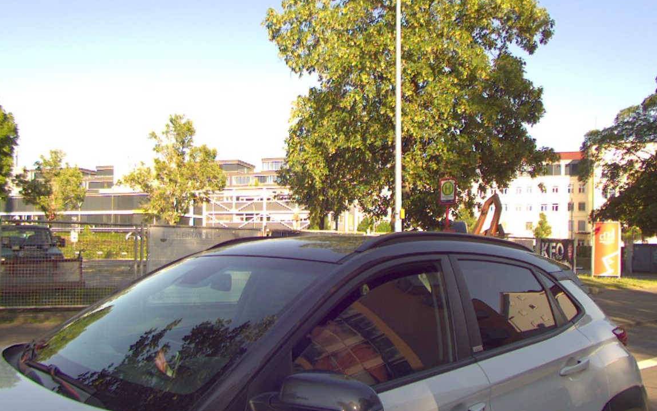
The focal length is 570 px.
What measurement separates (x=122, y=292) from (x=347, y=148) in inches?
653

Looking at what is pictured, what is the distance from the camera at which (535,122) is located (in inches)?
634

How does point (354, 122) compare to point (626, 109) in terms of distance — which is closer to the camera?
point (354, 122)

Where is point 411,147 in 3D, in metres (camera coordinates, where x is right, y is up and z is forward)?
(2.57, 1.75, 18.64)

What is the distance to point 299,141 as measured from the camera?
19.1 metres

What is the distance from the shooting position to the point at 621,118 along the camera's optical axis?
4250cm

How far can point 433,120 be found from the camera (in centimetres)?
1594

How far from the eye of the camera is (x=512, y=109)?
16731mm

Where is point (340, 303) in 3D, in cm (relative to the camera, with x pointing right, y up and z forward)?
(7, -61, 372)

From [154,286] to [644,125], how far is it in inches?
1701

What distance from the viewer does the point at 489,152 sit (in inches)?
724

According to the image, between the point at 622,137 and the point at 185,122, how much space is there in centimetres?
2926

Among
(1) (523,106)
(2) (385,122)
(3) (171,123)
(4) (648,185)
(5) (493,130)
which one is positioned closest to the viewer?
(1) (523,106)

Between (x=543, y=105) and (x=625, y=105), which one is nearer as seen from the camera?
(x=543, y=105)

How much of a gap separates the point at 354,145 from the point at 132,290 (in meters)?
14.5

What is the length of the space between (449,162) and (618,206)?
31.0 m

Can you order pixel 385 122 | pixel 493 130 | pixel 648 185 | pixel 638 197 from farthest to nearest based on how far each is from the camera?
pixel 648 185 → pixel 638 197 → pixel 493 130 → pixel 385 122

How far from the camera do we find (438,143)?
50.8 ft

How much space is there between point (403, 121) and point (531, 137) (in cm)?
466

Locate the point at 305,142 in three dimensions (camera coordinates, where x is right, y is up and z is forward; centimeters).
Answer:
(-75, 183, 1749)

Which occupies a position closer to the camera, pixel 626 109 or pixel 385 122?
pixel 385 122

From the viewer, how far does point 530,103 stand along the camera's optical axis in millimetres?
16151

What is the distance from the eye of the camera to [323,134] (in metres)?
16.6
